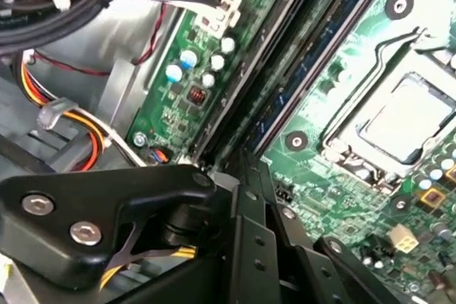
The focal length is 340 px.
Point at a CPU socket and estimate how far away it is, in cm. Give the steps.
Pixel: (412, 101)
Opposite edges: (359, 177), (437, 60)
Size in pixels = √((437 − 359)² + (177 − 60)²) = 141 px
Real size ≈ 6.7 cm
Distance = focal length × real size / size in pixels = 340 × 6.7 / 141 = 16.2 cm
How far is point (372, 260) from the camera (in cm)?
21.1
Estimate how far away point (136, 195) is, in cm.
9.4
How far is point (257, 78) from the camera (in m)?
0.161
